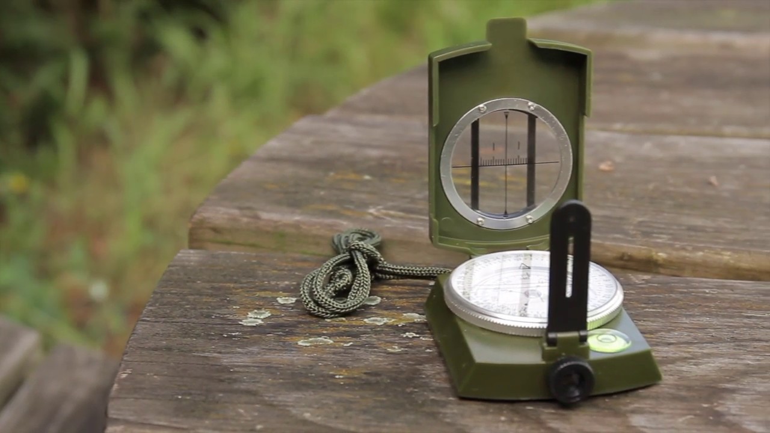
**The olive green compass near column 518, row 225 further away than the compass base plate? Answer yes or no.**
yes

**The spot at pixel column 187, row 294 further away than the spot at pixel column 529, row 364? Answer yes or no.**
yes

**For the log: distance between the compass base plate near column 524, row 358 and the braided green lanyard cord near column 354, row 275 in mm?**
91 millimeters

